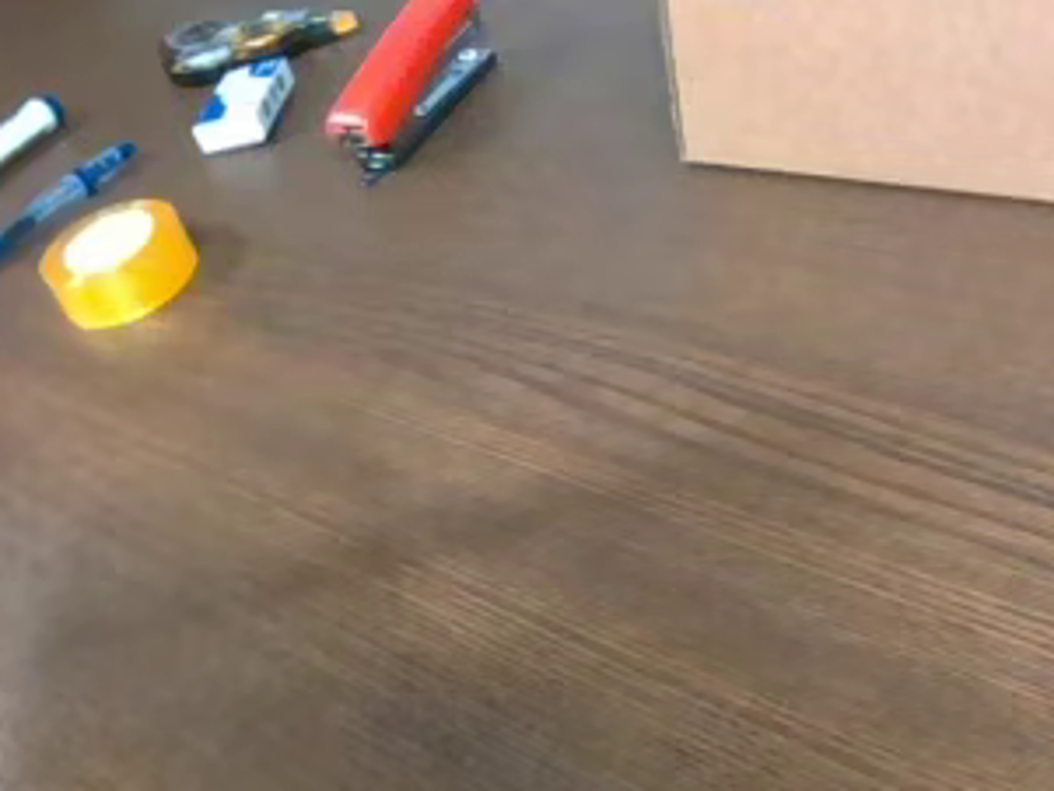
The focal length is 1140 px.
is the tape roll at (124, 257) thinner than 3 cm across
Answer: nope
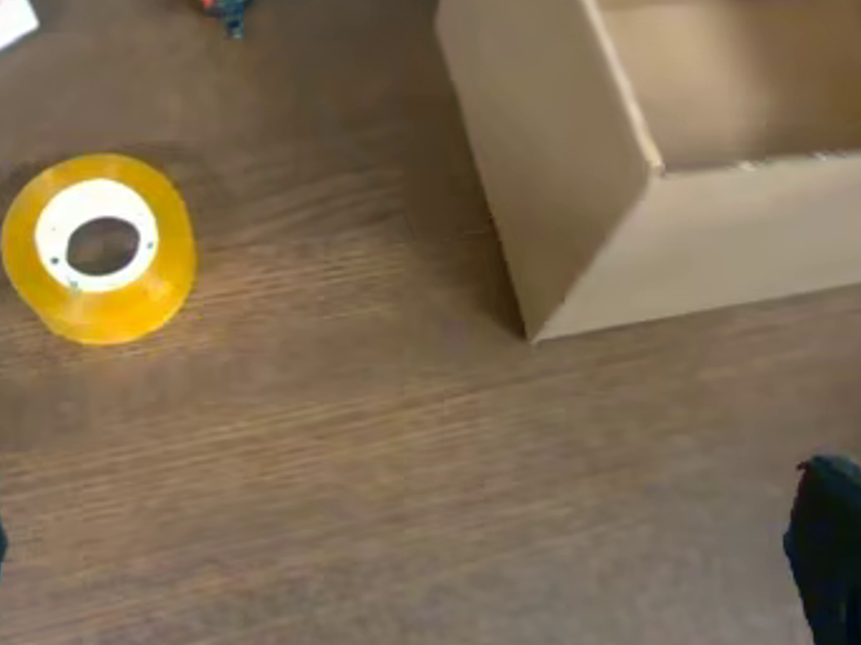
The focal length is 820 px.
is the yellow tape roll at (99, 309) thinner than 10 cm across
Answer: yep
